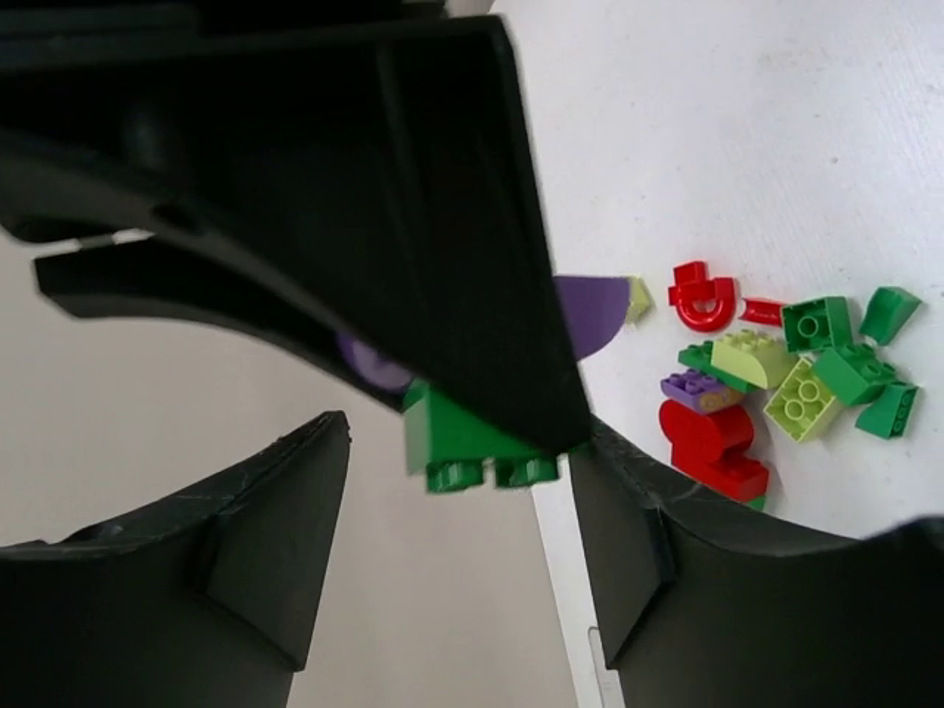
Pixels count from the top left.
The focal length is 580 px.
Would the left-right distance between the purple lego near column 699, row 391 and the green brick near column 850, row 369 start shrinking if the purple lego near column 699, row 391 rolled toward the right of the picture? yes
Does nudging the green brick near column 850, row 369 on its left side, as the camera sees it, move it closer or farther, relative to the purple lego near column 699, row 391? farther
Which edge of the dark green lego near column 817, row 325, right or left as the camera sees it, should a person grab to hold it at the end nearest the gripper? left
If the dark green lego near column 817, row 325 were pushed a little toward the right edge of the frame, would it get farther from the centre? yes
